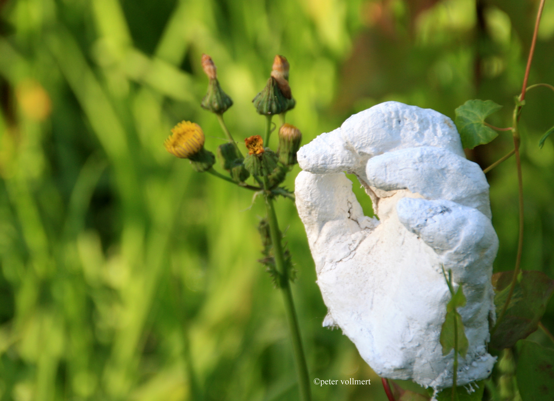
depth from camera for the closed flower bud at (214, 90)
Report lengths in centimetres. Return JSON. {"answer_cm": 22.4}
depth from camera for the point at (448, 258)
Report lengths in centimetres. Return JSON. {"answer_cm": 17.4}
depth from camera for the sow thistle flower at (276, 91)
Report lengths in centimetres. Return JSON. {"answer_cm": 21.4}
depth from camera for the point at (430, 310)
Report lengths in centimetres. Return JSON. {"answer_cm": 18.3}
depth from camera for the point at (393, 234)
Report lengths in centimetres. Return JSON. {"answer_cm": 19.5}
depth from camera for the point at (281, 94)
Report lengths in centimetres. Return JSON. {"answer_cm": 21.6}
